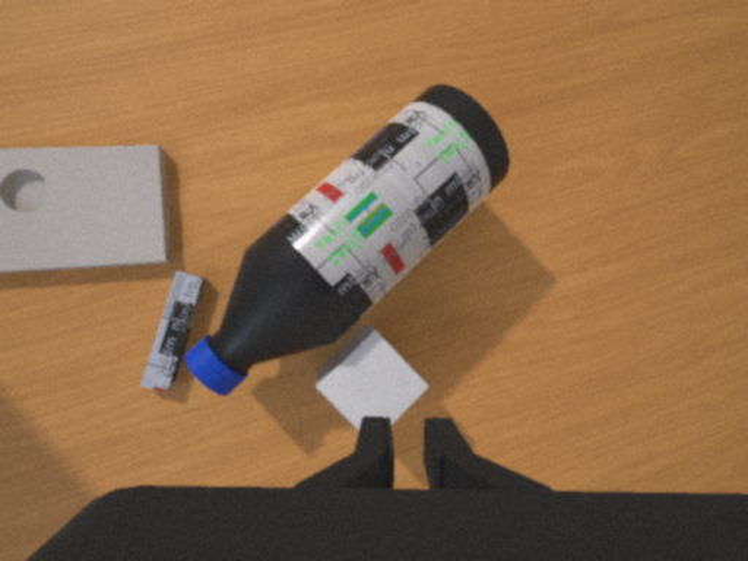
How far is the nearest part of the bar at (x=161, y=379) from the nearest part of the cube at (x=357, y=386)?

7.9 centimetres

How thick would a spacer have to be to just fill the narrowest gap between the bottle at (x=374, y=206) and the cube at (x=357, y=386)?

0.9 centimetres

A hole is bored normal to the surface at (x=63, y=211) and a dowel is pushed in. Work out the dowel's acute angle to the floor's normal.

0°

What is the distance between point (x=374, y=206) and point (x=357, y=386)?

9.2 centimetres

